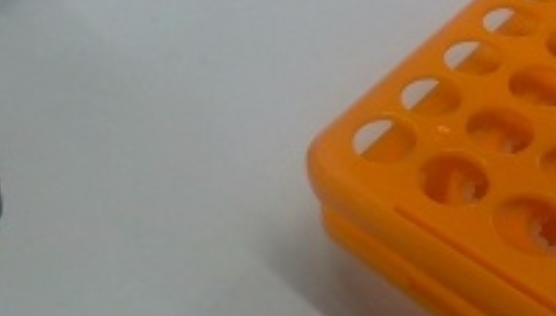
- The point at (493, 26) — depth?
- 21.2 cm
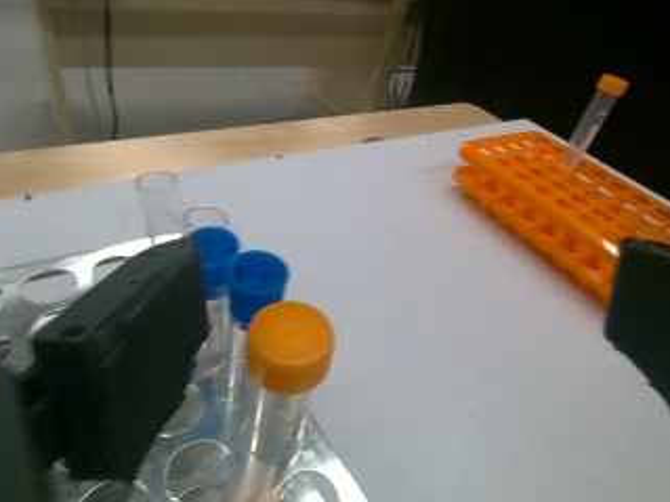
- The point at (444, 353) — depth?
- 28.0 cm
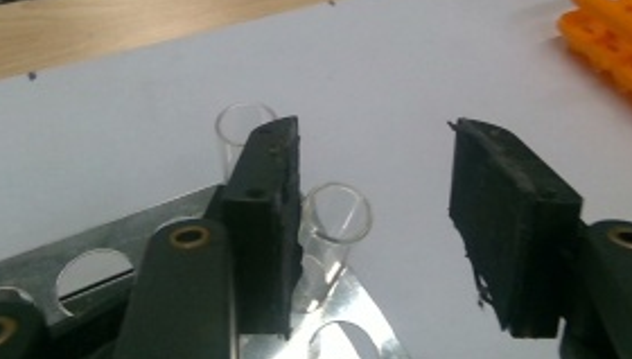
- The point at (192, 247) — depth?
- 7.2 cm
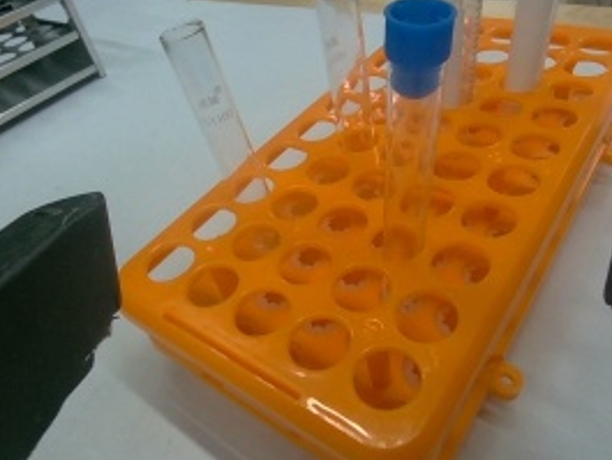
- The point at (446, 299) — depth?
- 14.5 cm
